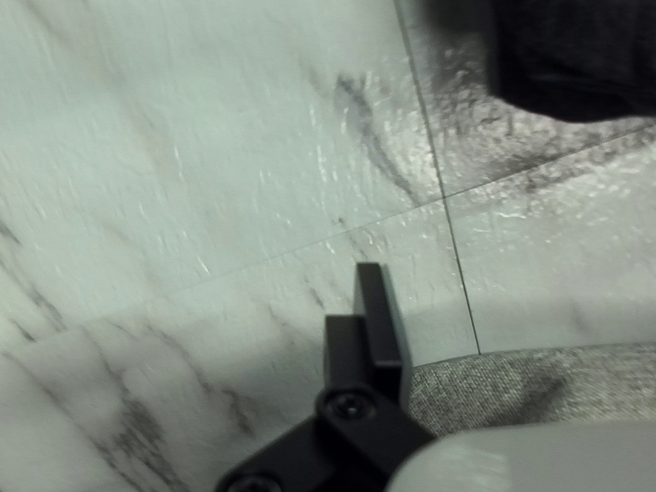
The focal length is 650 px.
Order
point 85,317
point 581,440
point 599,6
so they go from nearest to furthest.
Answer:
point 581,440 < point 599,6 < point 85,317

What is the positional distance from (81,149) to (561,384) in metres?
0.233

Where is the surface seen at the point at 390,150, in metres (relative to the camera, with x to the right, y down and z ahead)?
(0.028, -0.042, 0.294)

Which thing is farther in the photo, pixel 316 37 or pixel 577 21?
pixel 316 37

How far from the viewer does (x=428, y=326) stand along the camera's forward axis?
0.334 meters

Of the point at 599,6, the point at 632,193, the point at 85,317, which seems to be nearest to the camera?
the point at 599,6

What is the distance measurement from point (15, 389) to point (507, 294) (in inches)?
9.85

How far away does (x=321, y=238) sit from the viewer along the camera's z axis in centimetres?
30.5

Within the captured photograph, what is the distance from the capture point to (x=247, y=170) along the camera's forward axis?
0.939 feet

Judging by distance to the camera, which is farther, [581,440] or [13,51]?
[13,51]

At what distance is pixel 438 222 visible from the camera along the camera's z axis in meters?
0.312

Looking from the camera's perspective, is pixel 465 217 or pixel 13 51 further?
pixel 465 217

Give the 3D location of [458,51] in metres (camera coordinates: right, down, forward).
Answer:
(0.055, -0.082, 0.282)

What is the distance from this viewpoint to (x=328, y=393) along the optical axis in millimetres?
109

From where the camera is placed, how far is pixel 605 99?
0.256 metres

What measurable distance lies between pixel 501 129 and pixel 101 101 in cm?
17.4

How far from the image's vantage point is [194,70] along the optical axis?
266 mm

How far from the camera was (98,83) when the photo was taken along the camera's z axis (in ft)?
0.858

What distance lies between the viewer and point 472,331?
0.339 meters

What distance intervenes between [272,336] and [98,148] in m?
0.121

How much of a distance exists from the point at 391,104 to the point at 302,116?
1.54 inches

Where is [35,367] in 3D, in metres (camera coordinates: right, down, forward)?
(-0.142, 0.059, 0.305)

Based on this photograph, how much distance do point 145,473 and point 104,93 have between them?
0.201 meters
